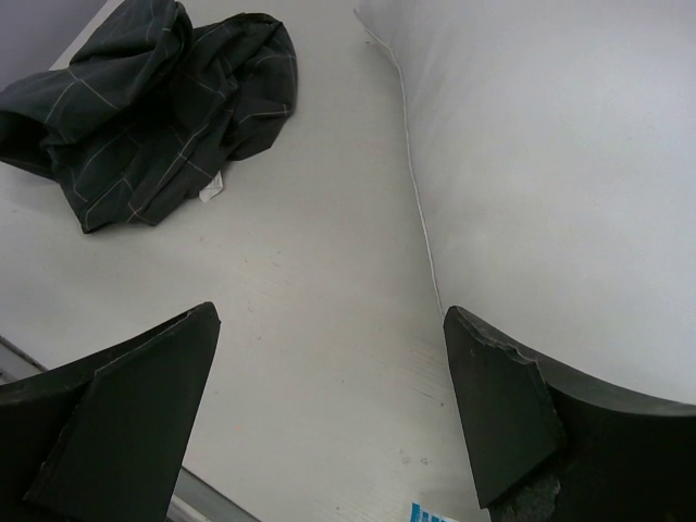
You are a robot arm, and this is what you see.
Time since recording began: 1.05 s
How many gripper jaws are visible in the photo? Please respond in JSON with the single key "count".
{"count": 2}
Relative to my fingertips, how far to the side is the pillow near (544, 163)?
10.9 centimetres to the right
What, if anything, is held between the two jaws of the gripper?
The gripper is not holding anything.
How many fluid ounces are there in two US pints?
32 US fluid ounces
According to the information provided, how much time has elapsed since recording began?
1.05 s
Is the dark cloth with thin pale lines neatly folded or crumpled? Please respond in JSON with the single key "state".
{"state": "crumpled"}
